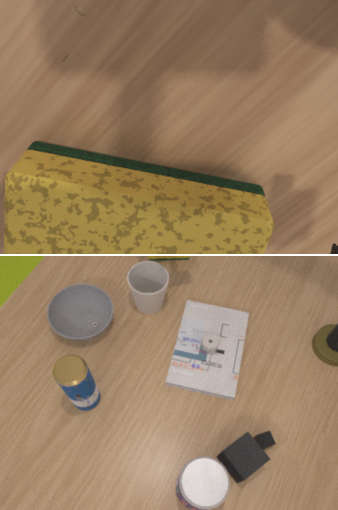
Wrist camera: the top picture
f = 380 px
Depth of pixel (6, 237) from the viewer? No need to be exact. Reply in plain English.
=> About 14 centimeters from the camera.
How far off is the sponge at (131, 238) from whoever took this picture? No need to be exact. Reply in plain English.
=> It's about 14 centimeters away.
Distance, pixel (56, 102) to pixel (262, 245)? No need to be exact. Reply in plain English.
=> Somewhere around 9 centimeters.
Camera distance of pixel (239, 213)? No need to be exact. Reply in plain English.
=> Looks like 13 centimeters.
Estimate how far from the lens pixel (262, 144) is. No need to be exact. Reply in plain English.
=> About 15 centimeters.
